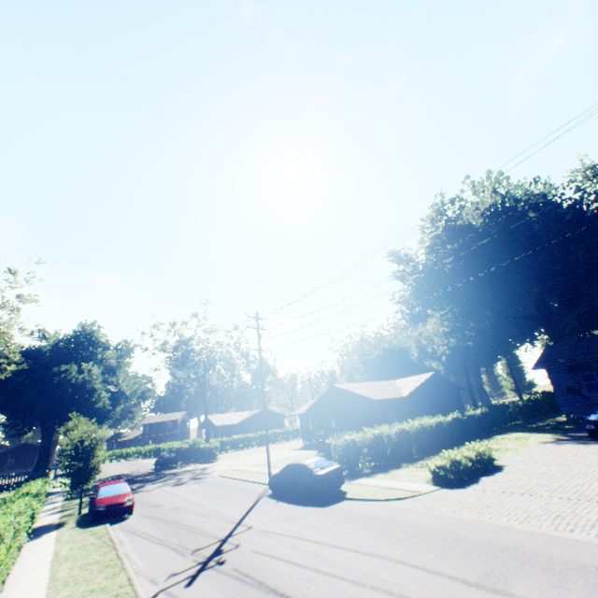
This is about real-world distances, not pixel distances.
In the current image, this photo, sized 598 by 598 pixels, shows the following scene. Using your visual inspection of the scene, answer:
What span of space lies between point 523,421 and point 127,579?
137ft

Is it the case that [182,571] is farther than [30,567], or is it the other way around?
[30,567]

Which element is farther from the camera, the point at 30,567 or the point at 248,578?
the point at 30,567

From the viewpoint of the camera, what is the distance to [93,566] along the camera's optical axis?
9.86 metres

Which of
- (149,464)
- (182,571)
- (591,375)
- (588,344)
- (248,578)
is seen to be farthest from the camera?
(149,464)

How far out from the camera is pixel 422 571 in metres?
7.15

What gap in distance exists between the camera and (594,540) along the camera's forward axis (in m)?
7.45

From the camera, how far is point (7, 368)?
47.7m

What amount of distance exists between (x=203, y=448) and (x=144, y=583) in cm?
3556

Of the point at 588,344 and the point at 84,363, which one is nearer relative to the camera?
the point at 588,344

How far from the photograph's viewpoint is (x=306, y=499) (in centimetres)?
1489

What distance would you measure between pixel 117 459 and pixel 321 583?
8183 cm

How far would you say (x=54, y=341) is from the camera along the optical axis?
2320 inches

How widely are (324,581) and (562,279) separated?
47564 millimetres

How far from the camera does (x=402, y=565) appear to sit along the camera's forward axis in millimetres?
7523

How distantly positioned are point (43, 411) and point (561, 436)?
69221 mm

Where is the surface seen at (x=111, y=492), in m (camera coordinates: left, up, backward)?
(10.58, -10.95, -16.89)

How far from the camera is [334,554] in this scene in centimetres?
862

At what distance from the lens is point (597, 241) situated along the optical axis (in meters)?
30.2

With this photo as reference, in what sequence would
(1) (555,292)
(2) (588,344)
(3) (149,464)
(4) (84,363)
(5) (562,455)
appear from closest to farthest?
1. (5) (562,455)
2. (2) (588,344)
3. (1) (555,292)
4. (3) (149,464)
5. (4) (84,363)

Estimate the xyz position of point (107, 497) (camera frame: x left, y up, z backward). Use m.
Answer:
(10.46, -10.87, -16.38)

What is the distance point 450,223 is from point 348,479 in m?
42.3

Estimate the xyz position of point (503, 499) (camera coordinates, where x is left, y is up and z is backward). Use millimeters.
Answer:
(-7527, -7389, -11023)
